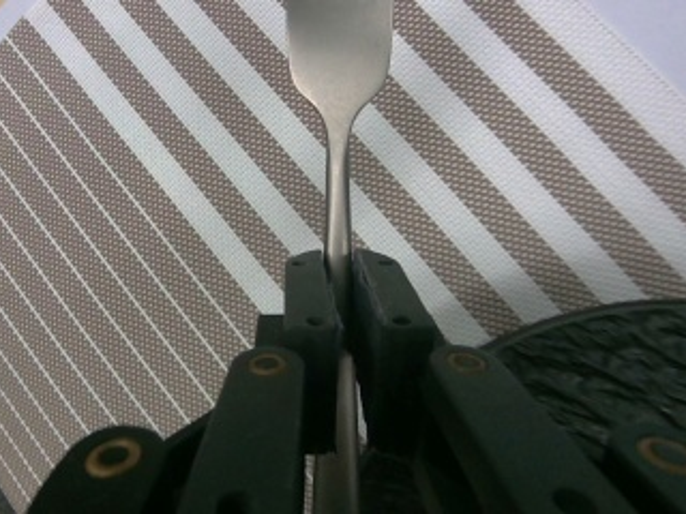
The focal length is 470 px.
<question>Let me know the depth of the fork at (339, 129).</question>
<answer>11 centimeters</answer>
<question>Estimate the distance from the camera to point (200, 303).</question>
<answer>17 centimeters</answer>
<question>Measure how far the fork at (339, 129) and point (241, 185) are from each other.</question>
<answer>8 centimeters</answer>
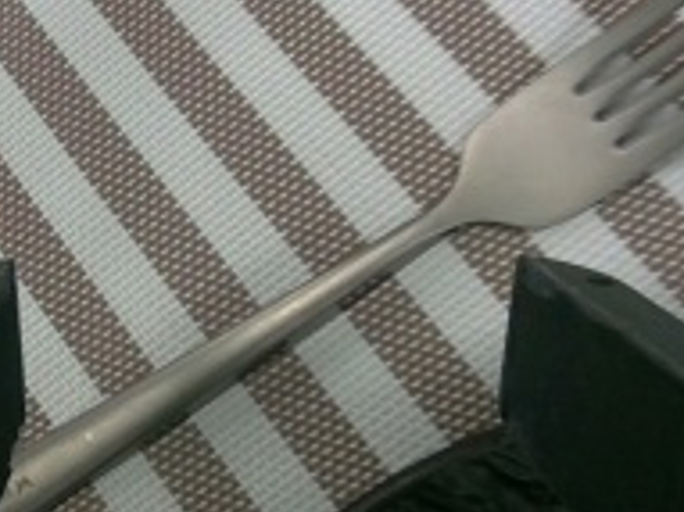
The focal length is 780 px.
<question>Let me know the depth of the fork at (449, 209).</question>
<answer>14 centimeters</answer>
<question>Estimate the distance from the camera to point (427, 145).</question>
<answer>15 centimeters</answer>
<question>Measure how far point (481, 366) and point (427, 145) are from each other.</question>
<answer>4 centimeters</answer>
